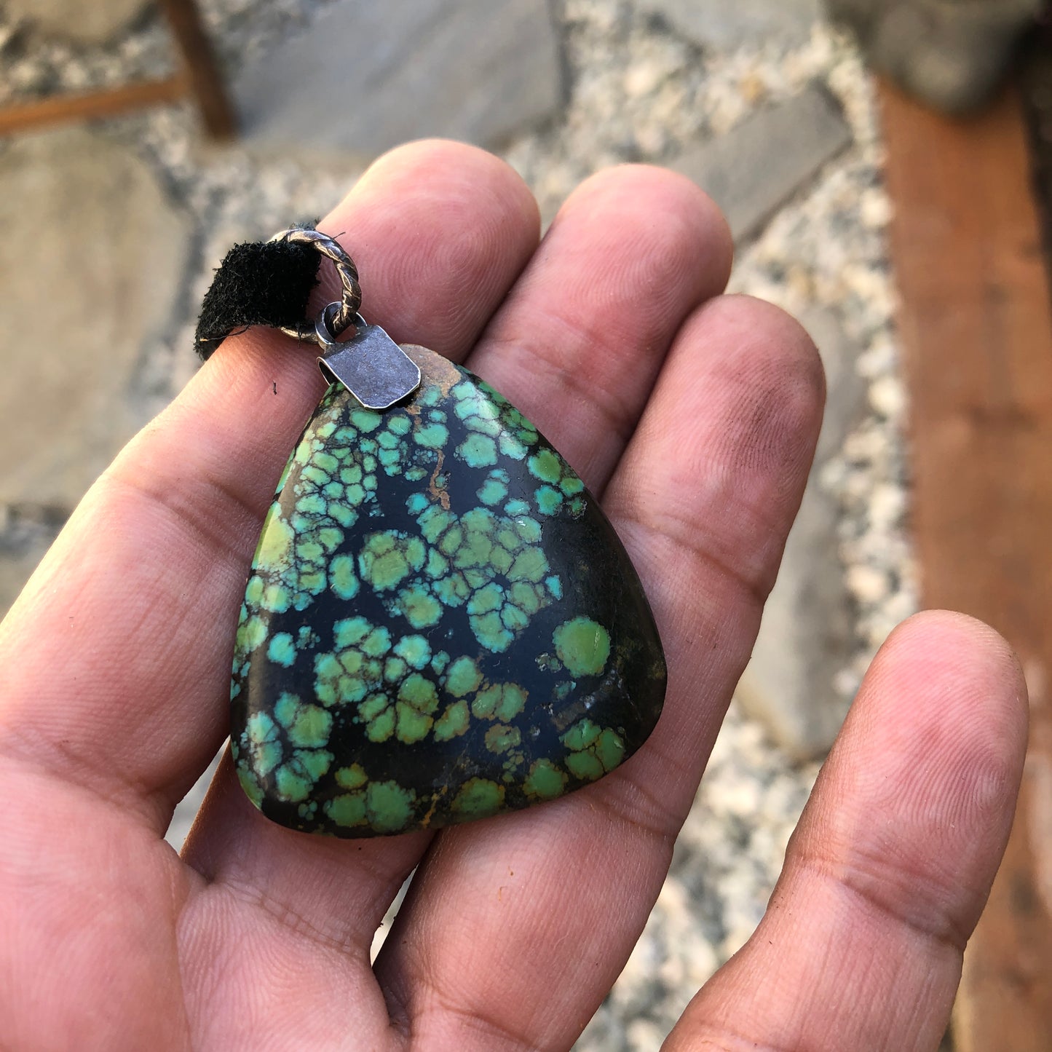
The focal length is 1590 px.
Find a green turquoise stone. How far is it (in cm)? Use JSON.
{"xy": [437, 619], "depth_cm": 15.4}
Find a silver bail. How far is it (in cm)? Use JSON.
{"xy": [366, 363], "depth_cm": 16.3}
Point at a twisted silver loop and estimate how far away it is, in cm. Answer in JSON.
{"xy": [347, 279], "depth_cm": 16.4}
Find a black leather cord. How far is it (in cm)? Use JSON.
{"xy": [257, 290], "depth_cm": 16.4}
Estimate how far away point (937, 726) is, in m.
0.15
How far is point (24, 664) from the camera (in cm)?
14.7
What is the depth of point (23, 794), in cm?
14.1
